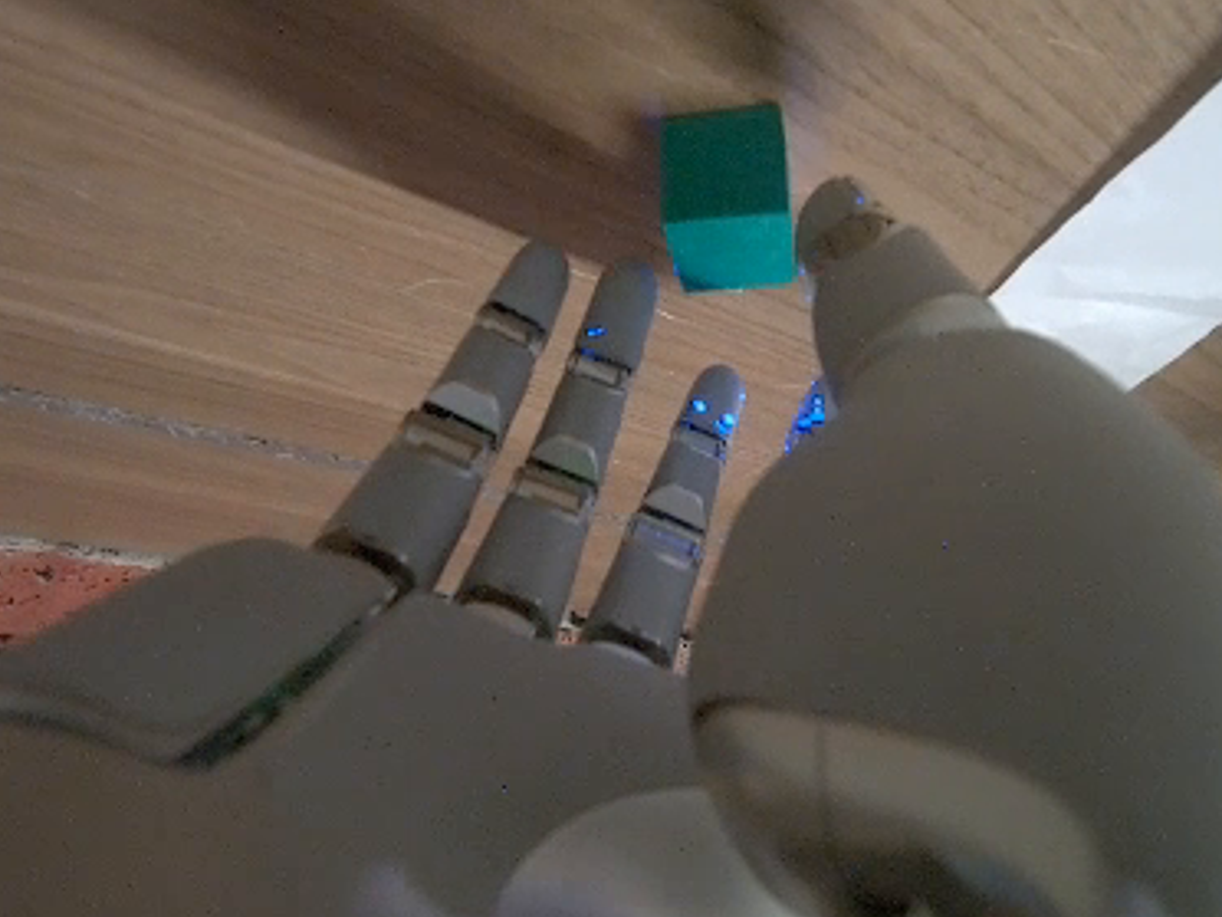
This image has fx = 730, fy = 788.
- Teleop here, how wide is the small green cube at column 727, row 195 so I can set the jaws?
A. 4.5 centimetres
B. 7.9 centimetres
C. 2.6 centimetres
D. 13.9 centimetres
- C. 2.6 centimetres
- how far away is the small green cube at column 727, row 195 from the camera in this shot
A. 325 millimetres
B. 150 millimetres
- B. 150 millimetres
